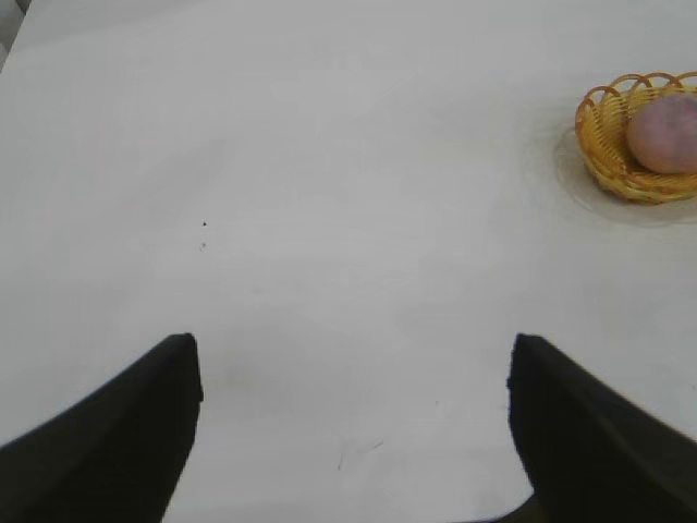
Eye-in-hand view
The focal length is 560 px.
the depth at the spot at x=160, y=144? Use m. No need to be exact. 0.47
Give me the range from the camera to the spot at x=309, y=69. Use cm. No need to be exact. 53
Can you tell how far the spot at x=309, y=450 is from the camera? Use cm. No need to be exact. 33
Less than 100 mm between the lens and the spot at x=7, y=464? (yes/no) Yes.
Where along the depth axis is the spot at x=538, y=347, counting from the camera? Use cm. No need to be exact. 11
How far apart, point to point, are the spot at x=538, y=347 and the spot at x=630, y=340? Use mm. 303
